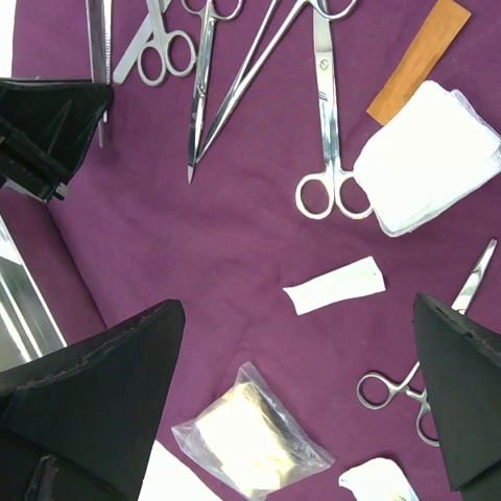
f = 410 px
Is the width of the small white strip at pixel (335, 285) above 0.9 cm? yes
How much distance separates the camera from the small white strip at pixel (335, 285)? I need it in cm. 26.1
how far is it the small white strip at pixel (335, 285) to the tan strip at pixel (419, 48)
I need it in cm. 14.0
